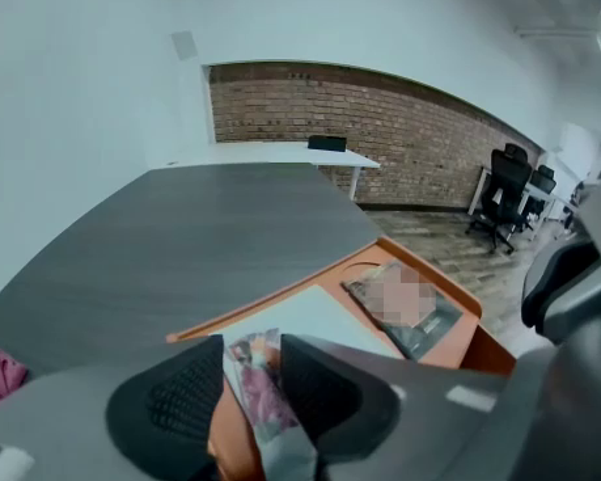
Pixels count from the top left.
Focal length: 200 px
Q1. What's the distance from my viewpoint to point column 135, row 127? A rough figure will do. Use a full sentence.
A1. In camera coordinates, point column 135, row 127 has a depth of 567 mm.

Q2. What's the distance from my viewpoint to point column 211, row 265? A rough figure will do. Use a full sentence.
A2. In camera coordinates, point column 211, row 265 has a depth of 273 mm.

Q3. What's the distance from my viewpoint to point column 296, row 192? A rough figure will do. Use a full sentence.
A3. In camera coordinates, point column 296, row 192 has a depth of 554 mm.

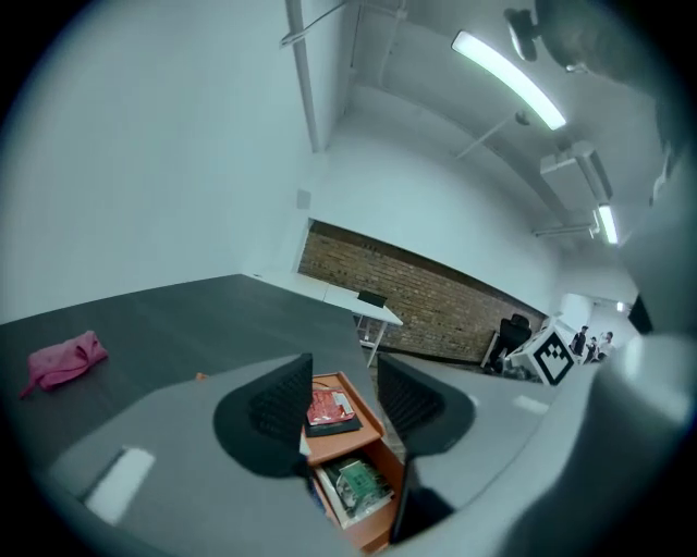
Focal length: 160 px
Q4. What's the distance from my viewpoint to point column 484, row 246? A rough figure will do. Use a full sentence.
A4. In camera coordinates, point column 484, row 246 has a depth of 1751 mm.

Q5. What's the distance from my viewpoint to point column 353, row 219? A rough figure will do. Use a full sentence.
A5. In camera coordinates, point column 353, row 219 has a depth of 1661 mm.

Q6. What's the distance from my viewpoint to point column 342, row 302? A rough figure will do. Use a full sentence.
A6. In camera coordinates, point column 342, row 302 has a depth of 1118 mm.

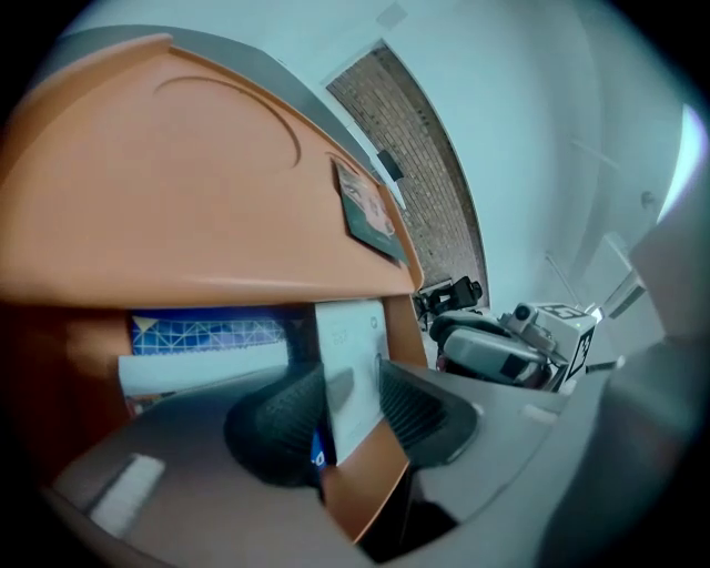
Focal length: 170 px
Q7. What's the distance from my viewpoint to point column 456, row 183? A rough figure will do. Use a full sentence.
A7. In camera coordinates, point column 456, row 183 has a depth of 1457 mm.

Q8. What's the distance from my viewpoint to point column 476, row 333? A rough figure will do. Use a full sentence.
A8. In camera coordinates, point column 476, row 333 has a depth of 103 mm.

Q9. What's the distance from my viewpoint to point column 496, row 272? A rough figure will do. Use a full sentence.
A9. In camera coordinates, point column 496, row 272 has a depth of 2320 mm.

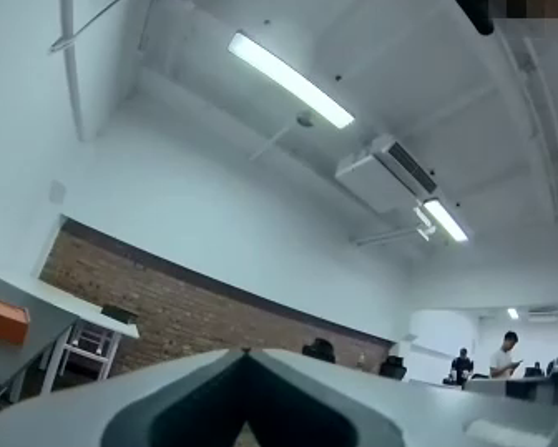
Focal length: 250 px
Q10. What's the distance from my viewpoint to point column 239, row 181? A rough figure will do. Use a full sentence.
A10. In camera coordinates, point column 239, row 181 has a depth of 2769 mm.

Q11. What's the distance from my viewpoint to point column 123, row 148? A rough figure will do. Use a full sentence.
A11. In camera coordinates, point column 123, row 148 has a depth of 2094 mm.

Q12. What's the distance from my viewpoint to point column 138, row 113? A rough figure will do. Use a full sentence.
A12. In camera coordinates, point column 138, row 113 has a depth of 2237 mm.

